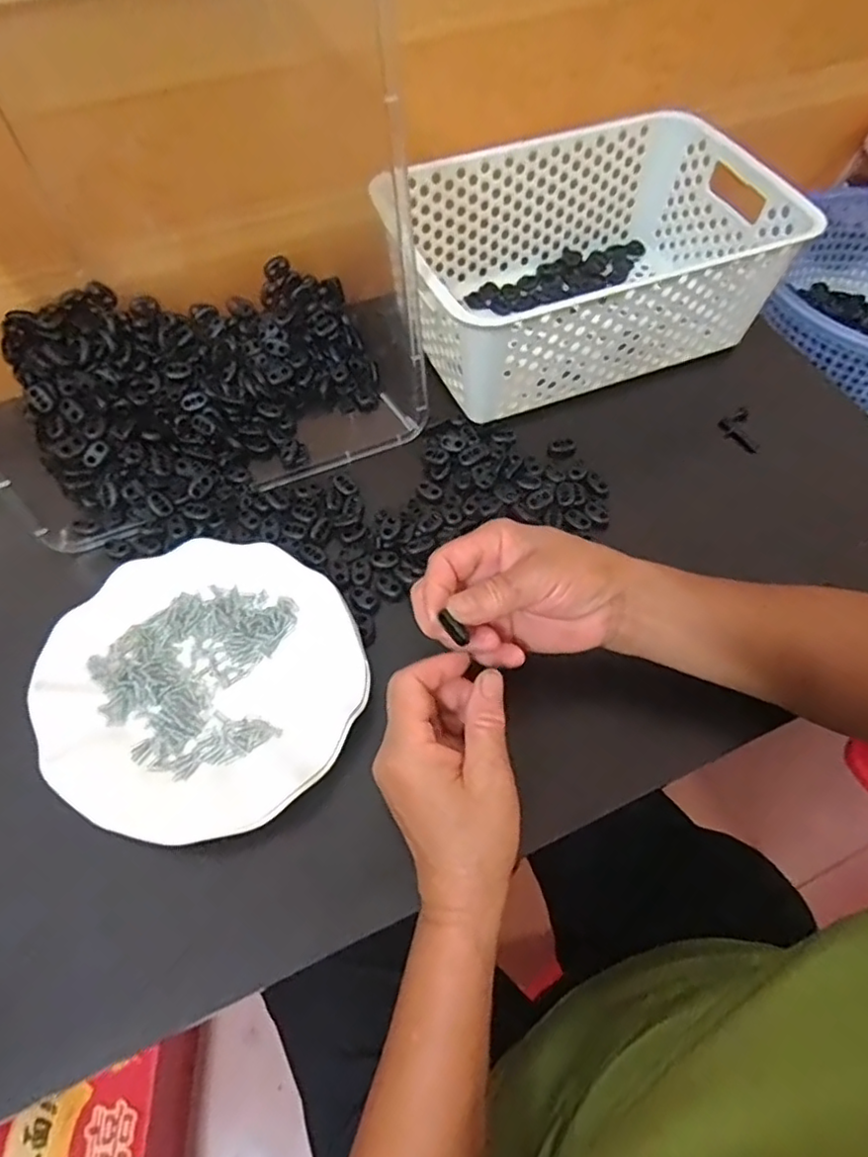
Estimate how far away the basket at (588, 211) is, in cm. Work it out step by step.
Endpoints: (418, 309), (826, 220)
Physical size ≈ 34.9 cm
Size in the image = √((826 - 418)² + (309 - 220)²) = 418 px
Focal length ≈ 630 px
Distance = focal length · physical size / size in the image = 630 · 34.9 / 418 = 52.6 cm
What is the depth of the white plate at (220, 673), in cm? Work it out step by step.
Endpoints: (27, 692), (369, 692)
Physical size ≈ 20.8 cm
Size in the image = 369 - 27 = 342 px
Distance = focal length · physical size / size in the image = 630 · 20.8 / 342 = 38.3 cm
